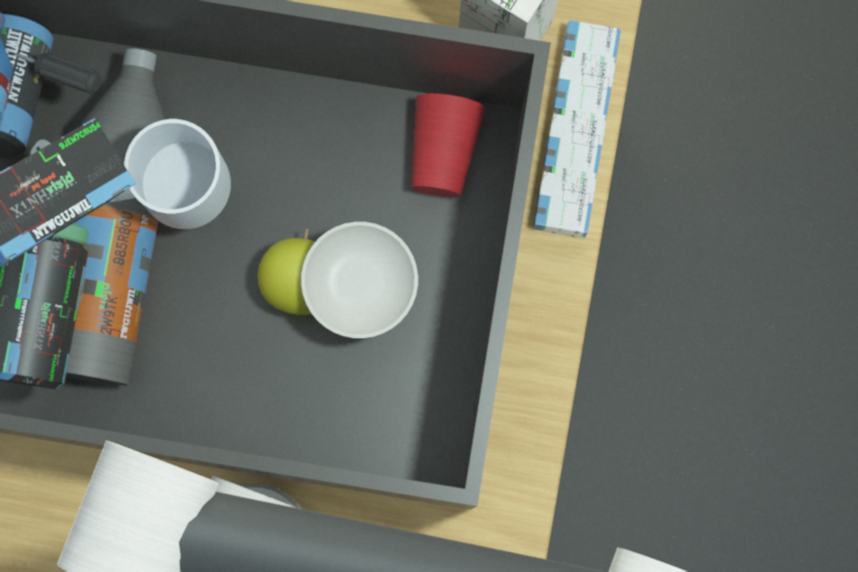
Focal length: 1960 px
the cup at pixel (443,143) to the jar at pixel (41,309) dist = 0.4 metres
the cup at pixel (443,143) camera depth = 1.8 metres
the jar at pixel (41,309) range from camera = 1.7 metres
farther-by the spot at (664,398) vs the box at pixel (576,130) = 0.9 metres
